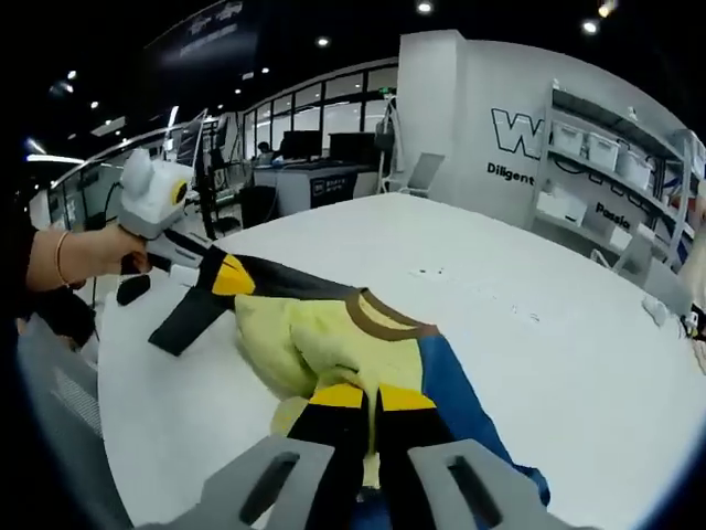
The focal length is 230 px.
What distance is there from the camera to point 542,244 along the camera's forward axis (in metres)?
0.627

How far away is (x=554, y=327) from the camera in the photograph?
0.956 feet

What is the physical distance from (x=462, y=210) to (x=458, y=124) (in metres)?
1.781

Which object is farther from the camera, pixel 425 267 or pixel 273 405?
pixel 425 267

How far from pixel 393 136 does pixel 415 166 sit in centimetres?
40.1

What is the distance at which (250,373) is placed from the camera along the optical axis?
219mm

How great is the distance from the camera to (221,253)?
225 millimetres

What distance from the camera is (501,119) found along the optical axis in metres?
1.678

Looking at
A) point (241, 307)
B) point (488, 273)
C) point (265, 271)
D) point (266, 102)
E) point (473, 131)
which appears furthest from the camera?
point (266, 102)

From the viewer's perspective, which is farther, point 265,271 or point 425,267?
point 425,267

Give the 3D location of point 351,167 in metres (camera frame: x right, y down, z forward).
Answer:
(-0.141, -1.103, 2.176)

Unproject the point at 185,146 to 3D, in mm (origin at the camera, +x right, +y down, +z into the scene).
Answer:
(-524, -379, 446)

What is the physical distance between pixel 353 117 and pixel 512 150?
250.8cm

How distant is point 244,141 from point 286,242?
595.3 cm

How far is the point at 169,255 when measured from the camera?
0.163 m

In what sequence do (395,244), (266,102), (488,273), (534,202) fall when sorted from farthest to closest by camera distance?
(266,102) → (534,202) → (395,244) → (488,273)

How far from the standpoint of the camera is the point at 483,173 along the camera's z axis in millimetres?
2054

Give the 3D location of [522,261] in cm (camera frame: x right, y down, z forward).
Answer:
(40.3, -3.9, 50.0)

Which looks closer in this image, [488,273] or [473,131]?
[488,273]

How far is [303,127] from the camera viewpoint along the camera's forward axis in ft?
12.269

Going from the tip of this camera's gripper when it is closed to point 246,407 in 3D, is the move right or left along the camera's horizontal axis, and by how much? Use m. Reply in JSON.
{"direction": "left", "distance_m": 0.130}

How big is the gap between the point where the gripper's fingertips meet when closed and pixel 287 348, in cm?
12.7

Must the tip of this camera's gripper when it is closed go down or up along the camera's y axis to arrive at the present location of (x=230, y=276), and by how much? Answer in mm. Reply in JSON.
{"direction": "up", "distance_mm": 55}

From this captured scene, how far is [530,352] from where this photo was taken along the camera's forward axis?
252mm

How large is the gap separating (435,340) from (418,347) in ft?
0.091

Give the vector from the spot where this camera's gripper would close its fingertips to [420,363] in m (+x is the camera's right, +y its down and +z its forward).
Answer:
(0.050, 0.041, 0.111)

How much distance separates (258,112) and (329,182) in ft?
14.494
